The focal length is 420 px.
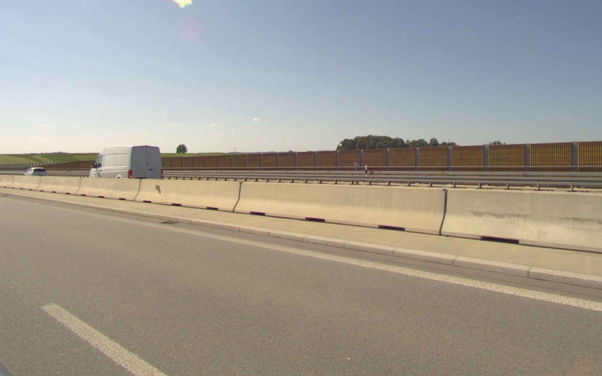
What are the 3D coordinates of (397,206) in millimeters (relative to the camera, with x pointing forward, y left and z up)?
(8020, -1859, -343)

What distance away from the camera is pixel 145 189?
1542 cm

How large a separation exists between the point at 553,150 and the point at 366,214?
14.8 m

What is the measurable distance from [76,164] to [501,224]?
66111 mm

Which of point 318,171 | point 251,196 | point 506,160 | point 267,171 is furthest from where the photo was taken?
point 267,171

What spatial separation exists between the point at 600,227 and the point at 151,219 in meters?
10.2

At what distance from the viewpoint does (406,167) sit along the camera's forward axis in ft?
79.1

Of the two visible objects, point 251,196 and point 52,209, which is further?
point 52,209

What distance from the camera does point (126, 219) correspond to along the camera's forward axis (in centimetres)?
1220

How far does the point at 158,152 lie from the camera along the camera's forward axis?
20737 millimetres

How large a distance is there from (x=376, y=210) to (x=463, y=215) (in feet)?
5.87

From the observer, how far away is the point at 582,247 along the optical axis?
225 inches

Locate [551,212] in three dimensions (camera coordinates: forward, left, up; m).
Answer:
(6.16, -3.79, -0.36)

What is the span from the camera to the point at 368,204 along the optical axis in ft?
27.9

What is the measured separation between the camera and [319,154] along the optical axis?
28992 millimetres

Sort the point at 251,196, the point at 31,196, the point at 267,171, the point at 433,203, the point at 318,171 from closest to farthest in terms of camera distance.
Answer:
the point at 433,203
the point at 251,196
the point at 31,196
the point at 318,171
the point at 267,171

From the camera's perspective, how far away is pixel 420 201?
7688 millimetres

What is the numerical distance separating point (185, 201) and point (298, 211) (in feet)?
16.2

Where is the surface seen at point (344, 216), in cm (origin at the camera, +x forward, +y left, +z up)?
(881, -93, -58)

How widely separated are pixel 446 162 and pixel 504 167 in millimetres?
3077

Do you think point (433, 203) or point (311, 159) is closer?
point (433, 203)

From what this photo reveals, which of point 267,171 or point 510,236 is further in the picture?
point 267,171

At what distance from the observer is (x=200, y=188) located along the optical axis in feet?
42.2
